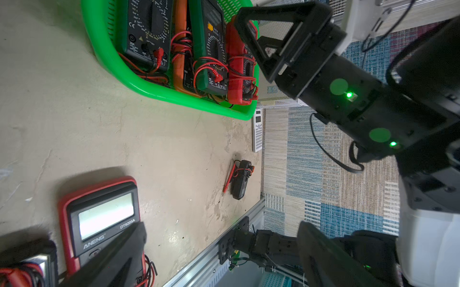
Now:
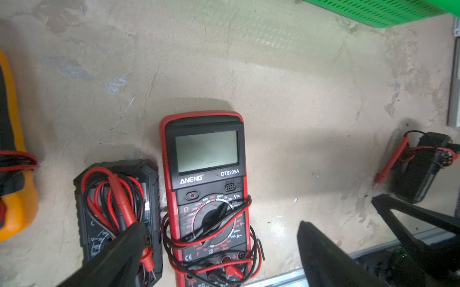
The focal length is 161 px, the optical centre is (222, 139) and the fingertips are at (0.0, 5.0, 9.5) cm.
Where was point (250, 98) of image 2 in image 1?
[140, 160]
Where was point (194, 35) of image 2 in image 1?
[90, 121]
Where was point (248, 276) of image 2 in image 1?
out of view
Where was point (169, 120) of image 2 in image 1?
[70, 200]
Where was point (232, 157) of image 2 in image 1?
[129, 212]
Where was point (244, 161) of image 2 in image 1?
[138, 211]
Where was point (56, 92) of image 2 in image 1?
out of view
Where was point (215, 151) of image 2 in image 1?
[114, 213]
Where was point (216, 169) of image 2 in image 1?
[116, 225]
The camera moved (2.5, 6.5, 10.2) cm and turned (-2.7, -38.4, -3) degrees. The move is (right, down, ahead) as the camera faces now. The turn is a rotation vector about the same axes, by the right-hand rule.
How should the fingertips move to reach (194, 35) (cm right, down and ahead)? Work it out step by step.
Match in image 1: (90, 121)
Lens distortion: small
Corrected for the turn = (90, 121) rotated by (2.7, 38.4, 3) degrees = (220, 115)
Disparity in y = 115 - 35 = 80 px
Pixels from centre = 115 - 139 = -24 px
Depth = (focal length * move down - pixels from centre * move ahead) / disparity = (161 * 6.5 - (-24) * 10.2) / 80 = (1046.5 - (-244.8)) / 80 = 1291.3 / 80 = 16.1 cm
Right of the camera: about -2.8 cm
Down from the camera: about -9.7 cm
Offset = (right, down, depth) - fingertips = (-2.8, -9.7, 16.1) - (0.0, 5.0, 9.5) = (-2.8, -14.7, 6.6) cm
Between the fingers? no
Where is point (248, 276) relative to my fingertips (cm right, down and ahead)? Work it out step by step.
Match in image 1: out of view, so can't triangulate
Depth by eye: about 17.1 cm
Right of the camera: about 2.8 cm
Down from the camera: about 13.7 cm
Offset = (right, down, depth) - fingertips = (2.8, 13.7, 17.1) - (0.0, 5.0, 9.5) = (2.8, 8.7, 7.6) cm
Between the fingers? no
